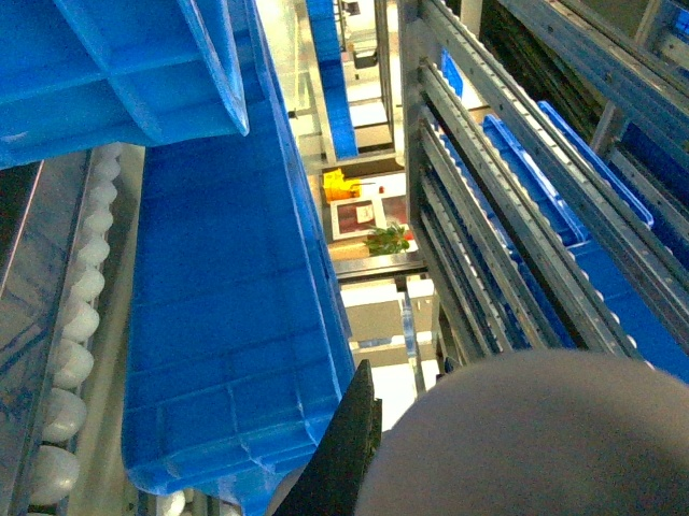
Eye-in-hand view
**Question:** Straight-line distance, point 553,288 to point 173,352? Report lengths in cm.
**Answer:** It comes to 52.3 centimetres.

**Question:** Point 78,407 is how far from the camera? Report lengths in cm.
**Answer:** Around 30.3 centimetres.

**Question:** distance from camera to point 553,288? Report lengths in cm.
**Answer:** Estimated at 62.7 centimetres.

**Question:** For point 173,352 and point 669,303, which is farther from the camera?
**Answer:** It would be point 669,303.

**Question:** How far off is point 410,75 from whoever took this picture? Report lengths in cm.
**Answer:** That's 94.7 centimetres.

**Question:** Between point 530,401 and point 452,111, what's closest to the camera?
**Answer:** Point 530,401 is nearer.

